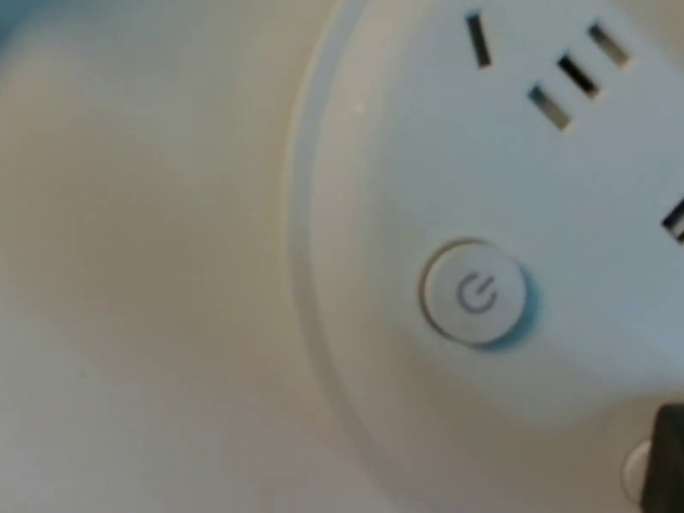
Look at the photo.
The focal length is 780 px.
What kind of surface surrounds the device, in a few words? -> A plain, pale surface
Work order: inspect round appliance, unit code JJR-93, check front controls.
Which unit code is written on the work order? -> The unit code is JJR-93.
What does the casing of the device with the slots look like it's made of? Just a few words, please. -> Smooth white plastic
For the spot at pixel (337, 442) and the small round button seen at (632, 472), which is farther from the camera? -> the spot at pixel (337, 442)
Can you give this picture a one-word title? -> Power
